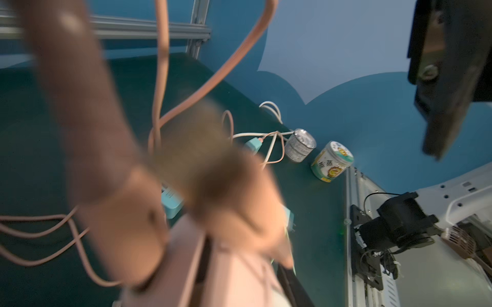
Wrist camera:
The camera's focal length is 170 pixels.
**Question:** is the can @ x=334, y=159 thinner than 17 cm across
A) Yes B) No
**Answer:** A)

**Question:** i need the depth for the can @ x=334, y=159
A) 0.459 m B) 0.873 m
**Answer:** A)

